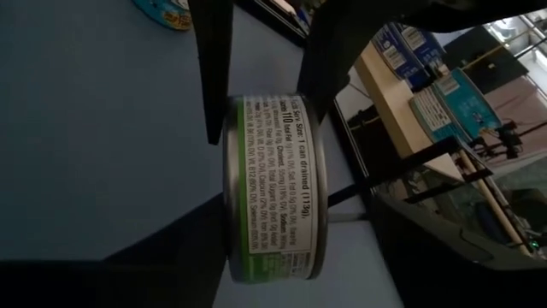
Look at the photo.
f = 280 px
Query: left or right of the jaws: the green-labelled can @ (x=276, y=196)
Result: left
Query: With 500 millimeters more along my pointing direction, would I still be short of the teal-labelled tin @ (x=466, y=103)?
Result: No
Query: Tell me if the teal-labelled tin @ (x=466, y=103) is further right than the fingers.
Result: Yes
